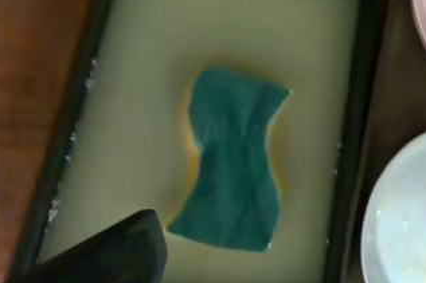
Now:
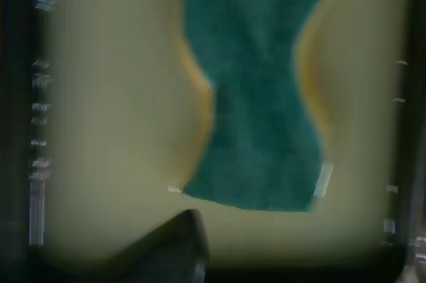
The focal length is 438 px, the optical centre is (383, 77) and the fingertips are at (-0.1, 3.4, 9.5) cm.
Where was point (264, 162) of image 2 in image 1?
[233, 210]
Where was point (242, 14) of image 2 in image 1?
[232, 100]
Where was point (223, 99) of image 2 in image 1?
[211, 160]
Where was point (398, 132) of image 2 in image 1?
[333, 196]
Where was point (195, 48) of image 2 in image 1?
[193, 122]
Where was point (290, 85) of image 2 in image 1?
[260, 154]
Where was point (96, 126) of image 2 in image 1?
[108, 175]
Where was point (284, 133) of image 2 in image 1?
[250, 190]
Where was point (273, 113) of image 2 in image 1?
[244, 174]
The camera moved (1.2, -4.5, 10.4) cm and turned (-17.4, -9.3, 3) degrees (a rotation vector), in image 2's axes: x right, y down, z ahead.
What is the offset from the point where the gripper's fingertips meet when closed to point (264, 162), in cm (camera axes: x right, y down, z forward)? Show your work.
Same point in image 1: (233, 210)
Lens distortion: small
Without the rotation = (233, 210) rotated by (17.4, 9.3, -3) degrees = (317, 76)
Parallax in y = 76 - 162 = -86 px
Pixels from centre = 76 - 77 = -1 px
Depth = (focal length * move down - pixels from centre * move ahead) / parallax = (438 * (-4.5) - (-1) * 10.4) / (-86) = (-1971 - (-10.4)) / (-86) = -1960.6 / (-86) = 22.8 cm
Right of the camera = (x - centre x) * depth / focal length = (264 - 383) * 22.8 / 438 = -6.2 cm
Down from the camera = (y - centre y) * depth / focal length = (162 - 77) * 22.8 / 438 = 4.4 cm
Offset = (right, down, depth) - fingertips = (-6.2, 4.4, 22.8) - (-0.1, 3.4, 9.5) = (-6.1, 1.0, 13.3) cm
Between the fingers? no
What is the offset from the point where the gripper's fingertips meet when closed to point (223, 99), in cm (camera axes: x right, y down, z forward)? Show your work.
Same point in image 1: (211, 160)
Lens distortion: small
Without the rotation = (211, 160) rotated by (17.4, 9.3, -3) degrees = (292, 31)
Parallax in x = 292 - 223 = 69 px
Pixels from centre = 292 - 383 = -91 px
Depth = (focal length * move right - pixels from centre * move ahead) / parallax = (438 * 1.2 - (-91) * 10.4) / 69 = (525.6 - (-946.4)) / 69 = 1472 / 69 = 21.3 cm
Right of the camera = (x - centre x) * depth / focal length = (223 - 383) * 21.3 / 438 = -7.8 cm
Down from the camera = (y - centre y) * depth / focal length = (99 - 77) * 21.3 / 438 = 1.1 cm
Offset = (right, down, depth) - fingertips = (-7.8, 1.1, 21.3) - (-0.1, 3.4, 9.5) = (-7.7, -2.3, 11.8) cm
Between the fingers? no
